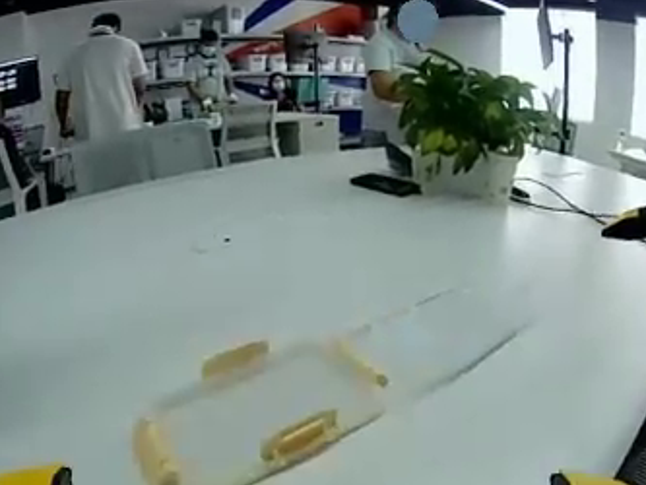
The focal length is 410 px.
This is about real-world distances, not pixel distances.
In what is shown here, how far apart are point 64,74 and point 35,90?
81.5 centimetres

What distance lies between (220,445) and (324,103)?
4.921 metres

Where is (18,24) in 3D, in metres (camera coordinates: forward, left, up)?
(4.097, 4.342, 3.346)

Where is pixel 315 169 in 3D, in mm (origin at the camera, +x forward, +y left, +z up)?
(1147, 22, 205)

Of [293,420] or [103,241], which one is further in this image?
[103,241]

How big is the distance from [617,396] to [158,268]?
581 millimetres

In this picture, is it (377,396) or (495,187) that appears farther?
(495,187)

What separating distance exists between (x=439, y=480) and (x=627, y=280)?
1.644 feet

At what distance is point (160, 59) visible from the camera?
5310 millimetres

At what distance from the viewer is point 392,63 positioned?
1.718 metres

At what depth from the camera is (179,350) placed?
0.372 meters

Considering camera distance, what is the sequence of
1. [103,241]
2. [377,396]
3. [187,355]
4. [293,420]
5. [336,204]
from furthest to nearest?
[336,204], [103,241], [187,355], [377,396], [293,420]

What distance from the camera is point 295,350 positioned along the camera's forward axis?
376 mm

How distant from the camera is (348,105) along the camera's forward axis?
215.32 inches

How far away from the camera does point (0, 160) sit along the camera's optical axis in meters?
1.729

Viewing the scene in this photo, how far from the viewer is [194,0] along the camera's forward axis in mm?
5460

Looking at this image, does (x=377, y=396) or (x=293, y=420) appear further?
(x=377, y=396)

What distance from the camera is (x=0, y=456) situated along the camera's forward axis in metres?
0.220

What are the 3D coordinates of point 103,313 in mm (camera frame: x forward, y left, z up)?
(432, 260, -79)

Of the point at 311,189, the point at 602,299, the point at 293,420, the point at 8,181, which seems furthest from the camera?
the point at 8,181

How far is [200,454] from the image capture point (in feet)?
0.836

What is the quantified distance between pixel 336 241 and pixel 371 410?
0.356 m

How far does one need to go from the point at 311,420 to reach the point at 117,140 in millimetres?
1117
